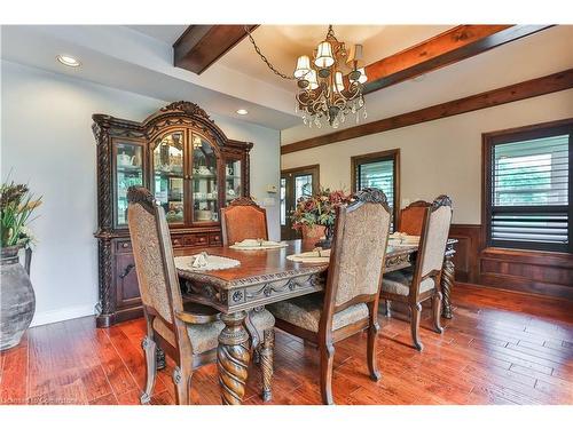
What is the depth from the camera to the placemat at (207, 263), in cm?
152.0
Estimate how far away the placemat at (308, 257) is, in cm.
171.1
